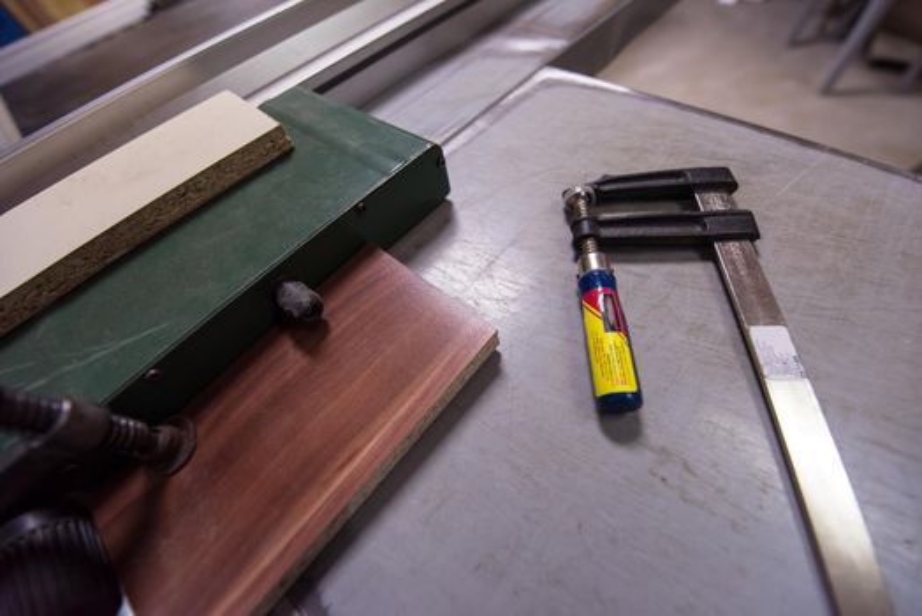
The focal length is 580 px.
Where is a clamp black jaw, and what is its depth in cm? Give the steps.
Position in the image: (658, 219)
Edge pixels: (567, 210), (752, 213)
Span in pixels = sqrt((752 - 567)^2 + (213 - 210)^2) = 185 px
Real span: about 14.7 cm
Depth = focal length * real span / span in pixels = 580 * 14.7 / 185 = 46.1 cm
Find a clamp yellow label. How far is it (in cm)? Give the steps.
Position in the image: (607, 347)
Edge pixels: (592, 291), (620, 393)
Span in pixels = sqrt((620 - 592)^2 + (393 - 291)^2) = 106 px
Real span: about 7.0 cm
Depth = focal length * real span / span in pixels = 580 * 7.0 / 106 = 38.3 cm
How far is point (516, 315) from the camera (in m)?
0.44
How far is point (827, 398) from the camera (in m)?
0.37
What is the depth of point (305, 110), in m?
0.51
